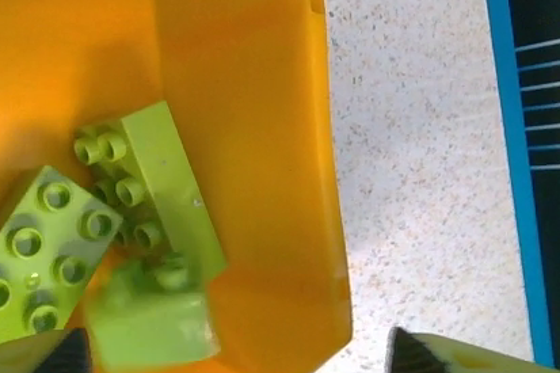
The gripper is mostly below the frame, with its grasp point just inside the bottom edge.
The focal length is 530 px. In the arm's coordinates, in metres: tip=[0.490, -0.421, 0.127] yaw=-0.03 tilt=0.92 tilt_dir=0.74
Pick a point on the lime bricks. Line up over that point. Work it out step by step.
Lime bricks: at (40, 263)
Where the gripper would land: (47, 305)
Error right in the image ≈ -0.002 m
Error up in the image ≈ 0.012 m
Image right, in the arm's axes = (cos(yaw), sin(yaw)) = (cos(-0.03), sin(-0.03)) = (1.000, -0.030)
Image up, in the arm's axes = (-sin(yaw), cos(yaw)) = (0.030, 1.000)
Move = error right × image right + error up × image up = -0.002 × (1.000, -0.030) + 0.012 × (0.030, 1.000) = (-0.002, 0.012) m
New position = tip + move = (0.490, -0.421) + (-0.002, 0.012) = (0.488, -0.409) m
Distance to move = √((-0.002)² + 0.012²) = 0.012 m
Lined up already (within 0.02 m)? 0.012 < 0.02, so yes
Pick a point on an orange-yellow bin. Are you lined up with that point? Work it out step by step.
Orange-yellow bin: at (246, 98)
Where the gripper would land: (47, 305)
Error right in the image ≈ 0.060 m
Error up in the image ≈ 0.068 m
Image right, in the arm's axes = (cos(yaw), sin(yaw)) = (cos(-0.03), sin(-0.03)) = (1.000, -0.030)
Image up, in the arm's axes = (-sin(yaw), cos(yaw)) = (0.030, 1.000)
Move = error right × image right + error up × image up = 0.060 × (1.000, -0.030) + 0.068 × (0.030, 1.000) = (0.062, 0.066) m
New position = tip + move = (0.490, -0.421) + (0.062, 0.066) = (0.552, -0.355) m
Distance to move = √(0.062² + 0.066²) = 0.091 m
Lined up (within 0.02 m)? 0.091 ≥ 0.02, so no
